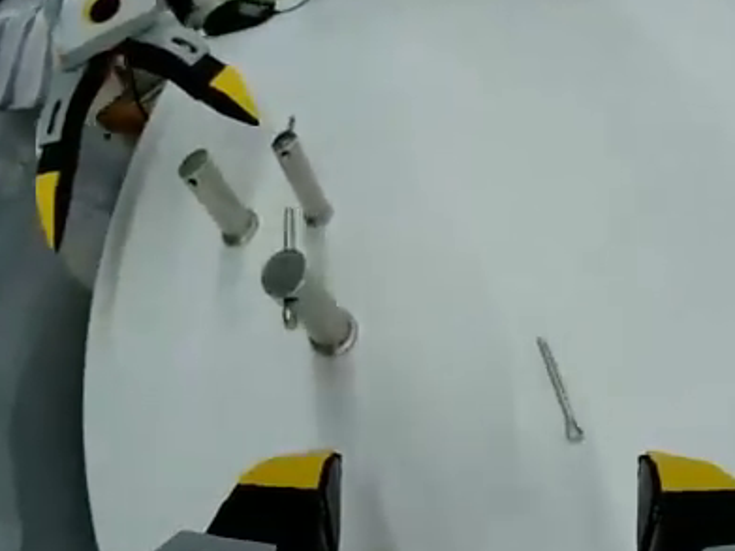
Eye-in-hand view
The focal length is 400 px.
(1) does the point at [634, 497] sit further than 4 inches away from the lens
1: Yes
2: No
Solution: 1: Yes
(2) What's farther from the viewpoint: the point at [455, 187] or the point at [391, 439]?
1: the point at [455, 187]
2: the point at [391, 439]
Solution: 1: the point at [455, 187]
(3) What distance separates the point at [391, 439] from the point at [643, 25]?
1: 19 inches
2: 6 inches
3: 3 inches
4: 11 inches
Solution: 1: 19 inches
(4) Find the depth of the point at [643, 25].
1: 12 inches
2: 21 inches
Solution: 1: 12 inches
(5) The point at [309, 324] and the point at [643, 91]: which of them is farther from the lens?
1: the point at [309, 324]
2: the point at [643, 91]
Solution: 2: the point at [643, 91]
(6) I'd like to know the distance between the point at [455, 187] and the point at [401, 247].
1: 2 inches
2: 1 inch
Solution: 1: 2 inches
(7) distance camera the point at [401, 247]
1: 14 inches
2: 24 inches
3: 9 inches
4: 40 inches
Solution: 3: 9 inches
